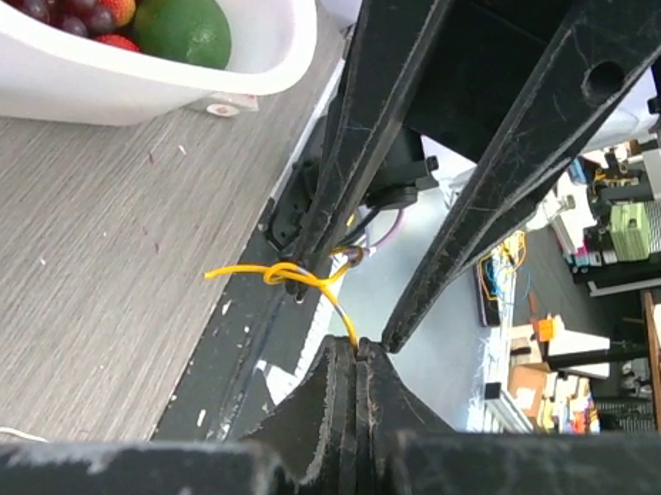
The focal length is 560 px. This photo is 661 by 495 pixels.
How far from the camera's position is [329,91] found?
2.279 ft

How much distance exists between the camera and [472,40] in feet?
0.515

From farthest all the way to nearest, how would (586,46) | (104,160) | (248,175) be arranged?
(248,175), (104,160), (586,46)

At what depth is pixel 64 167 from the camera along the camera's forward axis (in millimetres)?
391

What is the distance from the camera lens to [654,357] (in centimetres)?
263.8

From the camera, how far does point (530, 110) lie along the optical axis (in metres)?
0.127

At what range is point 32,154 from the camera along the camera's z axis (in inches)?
14.76

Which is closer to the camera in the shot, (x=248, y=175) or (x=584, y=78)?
(x=584, y=78)

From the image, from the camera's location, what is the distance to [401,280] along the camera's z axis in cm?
73.6

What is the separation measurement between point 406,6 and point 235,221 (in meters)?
0.398

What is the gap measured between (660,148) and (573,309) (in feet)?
12.761

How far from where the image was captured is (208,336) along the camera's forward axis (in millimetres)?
455

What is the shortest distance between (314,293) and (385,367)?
1.522 ft

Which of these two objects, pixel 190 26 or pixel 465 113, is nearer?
pixel 465 113

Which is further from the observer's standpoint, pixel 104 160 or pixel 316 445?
pixel 104 160

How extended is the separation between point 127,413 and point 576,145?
34.1 cm

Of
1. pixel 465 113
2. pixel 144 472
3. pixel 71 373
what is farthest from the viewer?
pixel 71 373

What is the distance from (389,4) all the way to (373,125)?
0.027 meters

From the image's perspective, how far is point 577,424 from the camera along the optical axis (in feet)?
7.972

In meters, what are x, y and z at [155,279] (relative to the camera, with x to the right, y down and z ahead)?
(-0.131, 0.024, 0.429)

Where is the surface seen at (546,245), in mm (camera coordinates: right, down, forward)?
(1665, -17, 4216)

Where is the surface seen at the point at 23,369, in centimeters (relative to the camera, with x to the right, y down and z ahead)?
(-18.2, 7.3, 33.8)

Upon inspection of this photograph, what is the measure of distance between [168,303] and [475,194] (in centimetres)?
34.4
